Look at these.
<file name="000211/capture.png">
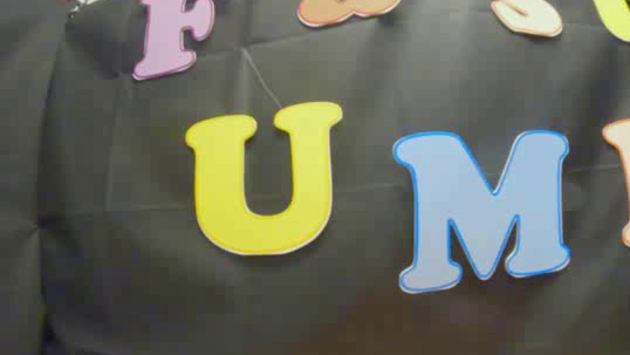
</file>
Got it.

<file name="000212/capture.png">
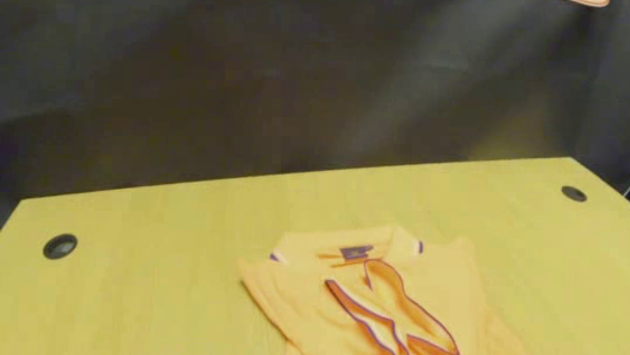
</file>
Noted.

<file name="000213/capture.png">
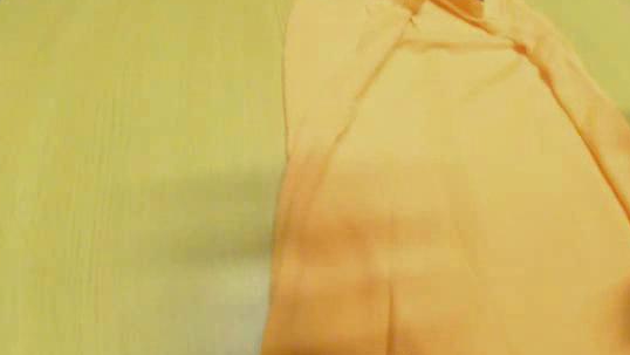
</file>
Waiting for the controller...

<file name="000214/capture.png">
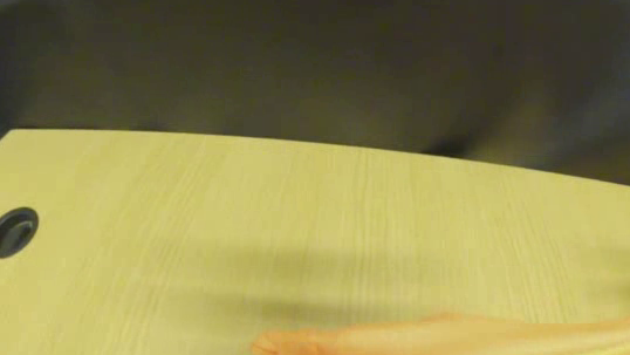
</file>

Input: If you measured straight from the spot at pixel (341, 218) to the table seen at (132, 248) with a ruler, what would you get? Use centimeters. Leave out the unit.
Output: 15.9
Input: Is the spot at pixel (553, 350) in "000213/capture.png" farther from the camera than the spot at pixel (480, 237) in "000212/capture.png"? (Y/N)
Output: N
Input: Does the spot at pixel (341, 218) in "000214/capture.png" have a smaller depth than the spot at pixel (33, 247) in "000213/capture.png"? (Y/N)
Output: N
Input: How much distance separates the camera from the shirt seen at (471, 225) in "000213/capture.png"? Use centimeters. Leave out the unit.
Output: 19.1
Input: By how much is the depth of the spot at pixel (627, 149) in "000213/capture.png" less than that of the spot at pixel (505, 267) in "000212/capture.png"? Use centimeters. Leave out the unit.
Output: 22.9
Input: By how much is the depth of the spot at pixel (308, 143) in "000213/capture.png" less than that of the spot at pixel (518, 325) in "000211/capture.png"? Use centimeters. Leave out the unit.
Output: 43.8
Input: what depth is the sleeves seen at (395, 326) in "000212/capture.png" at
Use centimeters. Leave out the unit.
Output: 32.4
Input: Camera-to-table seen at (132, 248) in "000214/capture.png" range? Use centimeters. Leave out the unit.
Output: 25.0
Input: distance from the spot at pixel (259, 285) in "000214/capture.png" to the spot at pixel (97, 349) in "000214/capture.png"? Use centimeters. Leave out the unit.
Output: 12.2
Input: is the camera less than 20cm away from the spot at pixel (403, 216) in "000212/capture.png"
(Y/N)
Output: N
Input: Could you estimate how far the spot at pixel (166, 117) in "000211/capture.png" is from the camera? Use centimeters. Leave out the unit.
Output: 99.3
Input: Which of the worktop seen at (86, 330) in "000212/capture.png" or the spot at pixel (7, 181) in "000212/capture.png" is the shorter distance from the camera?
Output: worktop seen at (86, 330) in "000212/capture.png"
